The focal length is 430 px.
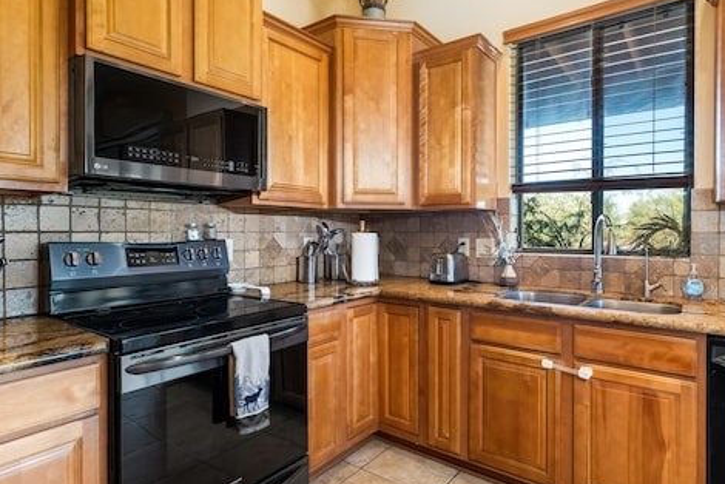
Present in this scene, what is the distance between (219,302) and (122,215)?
58 cm

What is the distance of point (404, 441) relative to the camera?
2.40 metres

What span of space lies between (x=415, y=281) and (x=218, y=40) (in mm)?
1714

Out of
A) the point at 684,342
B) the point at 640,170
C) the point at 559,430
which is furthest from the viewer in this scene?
the point at 640,170

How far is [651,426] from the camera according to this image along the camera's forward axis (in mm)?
1621

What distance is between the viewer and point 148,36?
169cm

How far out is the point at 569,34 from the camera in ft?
7.95

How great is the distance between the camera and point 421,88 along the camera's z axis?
2.54 meters

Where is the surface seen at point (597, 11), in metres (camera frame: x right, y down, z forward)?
(1.29, -1.26, 2.27)

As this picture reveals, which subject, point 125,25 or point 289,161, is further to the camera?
point 289,161

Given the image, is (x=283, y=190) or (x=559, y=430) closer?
(x=559, y=430)

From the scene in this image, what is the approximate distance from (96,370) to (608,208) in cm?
245

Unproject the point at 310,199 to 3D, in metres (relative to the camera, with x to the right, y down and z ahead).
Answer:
(-0.28, -0.24, 2.43)

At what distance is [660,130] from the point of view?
215 cm

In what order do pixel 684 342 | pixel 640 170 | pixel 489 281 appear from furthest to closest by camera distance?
pixel 489 281 → pixel 640 170 → pixel 684 342

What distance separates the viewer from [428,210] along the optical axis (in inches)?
103

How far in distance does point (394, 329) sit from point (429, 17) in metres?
2.13

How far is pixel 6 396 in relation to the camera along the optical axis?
1154mm

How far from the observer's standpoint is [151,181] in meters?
1.71

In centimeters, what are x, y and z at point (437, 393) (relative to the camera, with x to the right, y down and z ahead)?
(40, 79, 224)

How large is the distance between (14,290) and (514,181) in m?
2.49

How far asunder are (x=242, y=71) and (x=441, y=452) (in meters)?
2.15
